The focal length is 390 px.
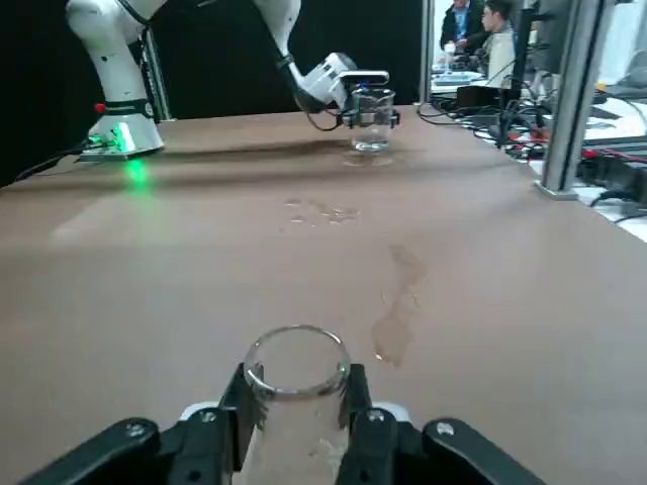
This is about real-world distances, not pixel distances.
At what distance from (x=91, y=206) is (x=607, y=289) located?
832 mm

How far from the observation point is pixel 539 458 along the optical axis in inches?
9.76

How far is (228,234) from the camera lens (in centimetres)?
59.0

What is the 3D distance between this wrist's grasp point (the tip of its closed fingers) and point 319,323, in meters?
0.231

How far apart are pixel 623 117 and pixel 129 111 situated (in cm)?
139.9

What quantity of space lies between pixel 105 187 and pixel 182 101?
103.4 centimetres

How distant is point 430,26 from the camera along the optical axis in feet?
5.308

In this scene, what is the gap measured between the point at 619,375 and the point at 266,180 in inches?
26.85

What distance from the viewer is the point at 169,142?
130.2 cm

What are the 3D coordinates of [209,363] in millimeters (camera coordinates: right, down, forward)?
(-101, 105, 344)

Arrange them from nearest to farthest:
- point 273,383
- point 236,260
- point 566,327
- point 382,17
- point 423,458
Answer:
point 423,458 < point 273,383 < point 566,327 < point 236,260 < point 382,17

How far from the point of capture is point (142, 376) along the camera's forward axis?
334 millimetres

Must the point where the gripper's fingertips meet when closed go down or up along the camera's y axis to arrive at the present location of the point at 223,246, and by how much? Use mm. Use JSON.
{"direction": "up", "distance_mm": 52}

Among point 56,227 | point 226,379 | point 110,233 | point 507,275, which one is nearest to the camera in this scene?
point 226,379

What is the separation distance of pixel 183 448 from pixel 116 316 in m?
0.377

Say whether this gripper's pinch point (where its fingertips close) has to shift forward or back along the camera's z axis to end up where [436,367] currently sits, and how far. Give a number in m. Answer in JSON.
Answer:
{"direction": "forward", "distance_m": 0.169}

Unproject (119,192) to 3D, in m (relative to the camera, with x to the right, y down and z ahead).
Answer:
(-0.434, -0.109, 0.824)

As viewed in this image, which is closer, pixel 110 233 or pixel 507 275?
pixel 507 275

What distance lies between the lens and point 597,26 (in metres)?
0.545

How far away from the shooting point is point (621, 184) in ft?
2.060

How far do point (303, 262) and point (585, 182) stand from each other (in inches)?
21.99

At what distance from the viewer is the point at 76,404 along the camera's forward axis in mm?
311

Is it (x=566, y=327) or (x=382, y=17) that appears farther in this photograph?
(x=382, y=17)

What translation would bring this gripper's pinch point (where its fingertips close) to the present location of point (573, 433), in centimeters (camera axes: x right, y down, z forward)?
(17.6, 7.3, 10.6)

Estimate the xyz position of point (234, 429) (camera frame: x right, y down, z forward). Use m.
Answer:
(-0.026, 0.054, 0.112)

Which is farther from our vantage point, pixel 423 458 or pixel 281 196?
pixel 281 196

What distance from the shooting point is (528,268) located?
45.6 cm
